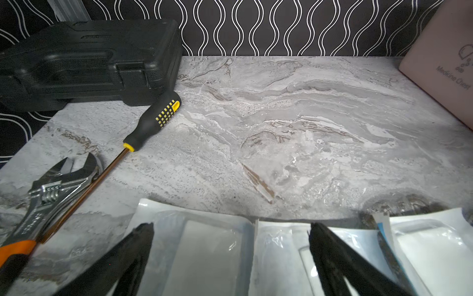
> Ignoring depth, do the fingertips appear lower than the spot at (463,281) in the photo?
No.
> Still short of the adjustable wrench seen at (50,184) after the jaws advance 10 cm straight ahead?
No
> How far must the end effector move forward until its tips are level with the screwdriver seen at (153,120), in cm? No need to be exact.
13 cm or so.
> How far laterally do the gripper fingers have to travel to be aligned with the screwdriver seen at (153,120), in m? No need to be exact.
Roughly 0.10 m left for the screwdriver seen at (153,120).
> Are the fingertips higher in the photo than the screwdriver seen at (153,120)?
No.
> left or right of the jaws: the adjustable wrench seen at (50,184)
left
